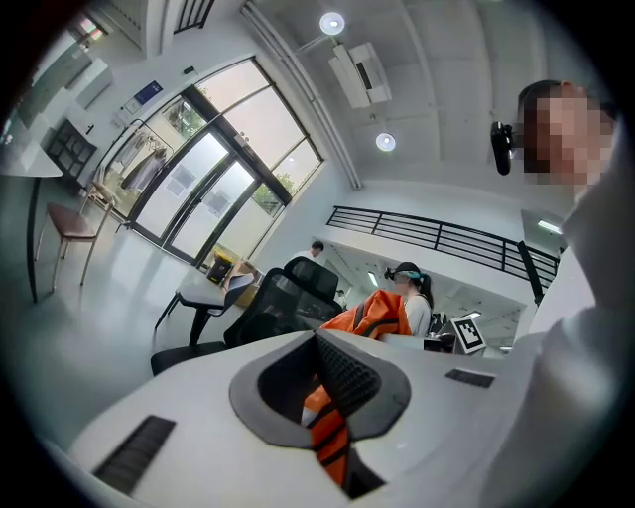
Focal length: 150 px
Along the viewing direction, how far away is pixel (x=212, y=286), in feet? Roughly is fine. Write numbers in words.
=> Eight feet
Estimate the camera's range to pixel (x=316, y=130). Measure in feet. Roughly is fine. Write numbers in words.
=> Eleven feet
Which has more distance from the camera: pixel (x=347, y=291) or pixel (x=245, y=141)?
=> Pixel (x=347, y=291)
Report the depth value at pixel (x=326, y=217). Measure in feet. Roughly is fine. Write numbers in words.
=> Sixteen feet
